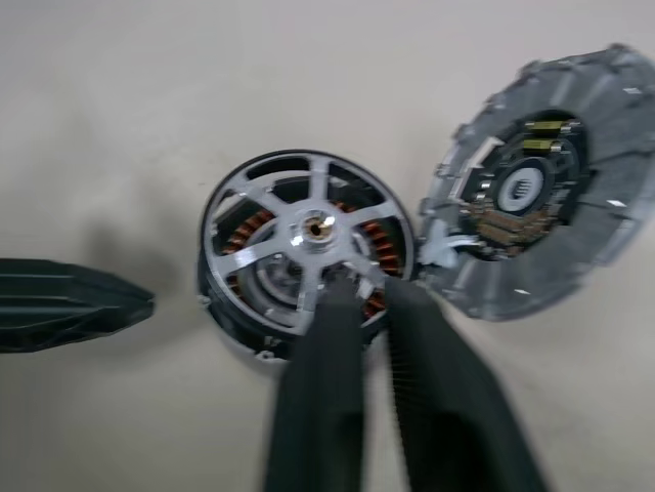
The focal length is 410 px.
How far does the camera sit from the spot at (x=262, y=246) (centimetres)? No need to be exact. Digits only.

15

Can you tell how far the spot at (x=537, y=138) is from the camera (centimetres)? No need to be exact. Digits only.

14

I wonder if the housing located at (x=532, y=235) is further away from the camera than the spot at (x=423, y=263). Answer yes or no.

No

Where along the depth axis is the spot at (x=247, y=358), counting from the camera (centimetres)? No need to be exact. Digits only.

16

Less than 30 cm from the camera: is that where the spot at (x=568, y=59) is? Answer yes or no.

Yes

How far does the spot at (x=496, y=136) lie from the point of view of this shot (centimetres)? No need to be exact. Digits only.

15

